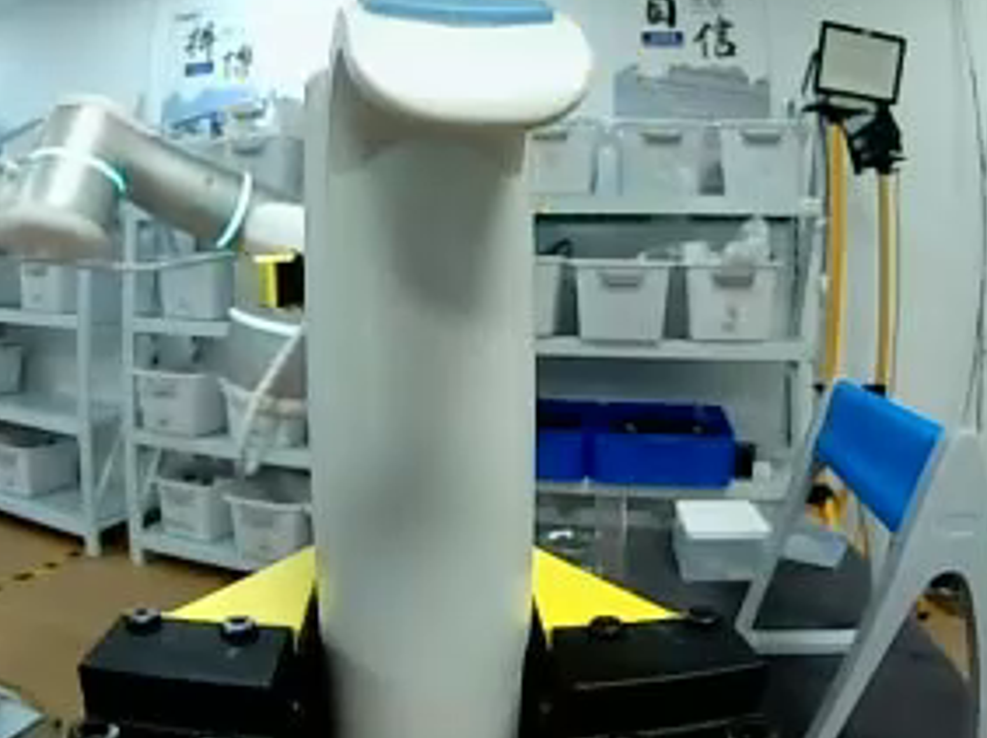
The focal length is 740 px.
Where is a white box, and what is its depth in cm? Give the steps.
Pixel: (617, 292)
Opposite edges: (579, 300), (666, 300)
Apparent span = 666 − 579 = 87 px
Real span ≈ 25.1 cm
Depth = focal length × real span / apparent span = 740 × 25.1 / 87 = 213.5 cm
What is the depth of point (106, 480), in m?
2.795
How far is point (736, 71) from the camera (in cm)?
251.8
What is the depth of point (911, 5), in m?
2.321
